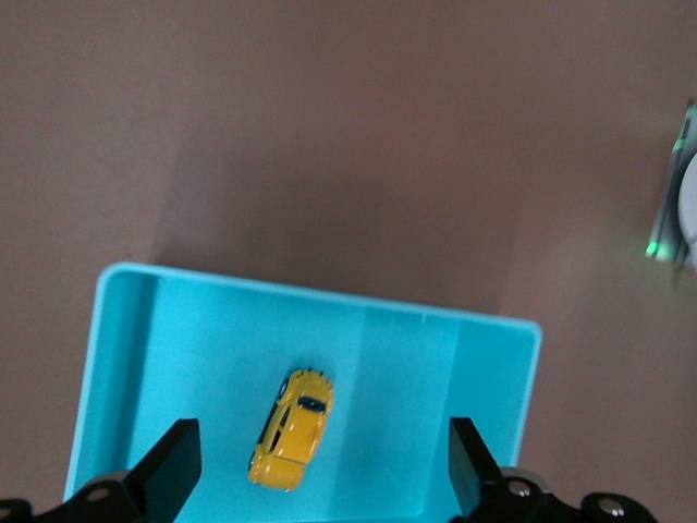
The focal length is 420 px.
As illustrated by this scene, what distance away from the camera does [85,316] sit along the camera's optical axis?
1.048 ft

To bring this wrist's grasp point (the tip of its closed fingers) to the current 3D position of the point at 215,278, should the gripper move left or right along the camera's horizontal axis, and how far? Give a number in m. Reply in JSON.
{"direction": "left", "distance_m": 0.072}

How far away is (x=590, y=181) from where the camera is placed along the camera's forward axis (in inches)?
18.49

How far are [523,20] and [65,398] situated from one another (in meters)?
0.535

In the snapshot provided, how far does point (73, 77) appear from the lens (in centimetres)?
30.4

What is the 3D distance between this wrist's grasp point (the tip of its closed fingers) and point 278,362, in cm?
21.1

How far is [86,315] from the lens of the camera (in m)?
0.320

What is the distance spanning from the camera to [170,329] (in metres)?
0.337

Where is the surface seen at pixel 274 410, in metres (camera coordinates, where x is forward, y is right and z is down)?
(0.363, -0.066, 0.124)

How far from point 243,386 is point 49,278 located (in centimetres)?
16.9

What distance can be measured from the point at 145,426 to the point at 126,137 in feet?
0.747

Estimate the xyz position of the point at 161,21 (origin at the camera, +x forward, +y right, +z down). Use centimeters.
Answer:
(31.9, -14.5, -18.7)

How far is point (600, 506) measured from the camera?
3.75 inches

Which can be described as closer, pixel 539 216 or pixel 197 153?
pixel 197 153

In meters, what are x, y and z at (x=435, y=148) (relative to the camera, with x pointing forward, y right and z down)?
(0.403, 0.079, -0.112)

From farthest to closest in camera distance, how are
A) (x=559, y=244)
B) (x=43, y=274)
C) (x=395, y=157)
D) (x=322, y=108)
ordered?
(x=559, y=244)
(x=395, y=157)
(x=322, y=108)
(x=43, y=274)

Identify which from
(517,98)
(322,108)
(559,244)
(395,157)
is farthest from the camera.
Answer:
(559,244)

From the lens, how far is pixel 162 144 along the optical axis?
32.7cm

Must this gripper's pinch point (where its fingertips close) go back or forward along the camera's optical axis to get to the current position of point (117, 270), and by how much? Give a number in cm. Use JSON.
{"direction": "forward", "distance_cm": 7.4}

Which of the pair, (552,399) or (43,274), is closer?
(43,274)

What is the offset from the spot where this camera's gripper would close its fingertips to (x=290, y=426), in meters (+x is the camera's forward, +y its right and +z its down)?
(0.170, -0.039, 0.065)

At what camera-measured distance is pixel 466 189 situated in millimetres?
418

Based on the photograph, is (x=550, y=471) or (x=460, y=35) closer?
(x=460, y=35)

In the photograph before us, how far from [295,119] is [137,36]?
5.15 inches

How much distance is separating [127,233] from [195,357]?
0.112 meters

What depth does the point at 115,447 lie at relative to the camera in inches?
12.74

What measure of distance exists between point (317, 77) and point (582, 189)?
314 millimetres
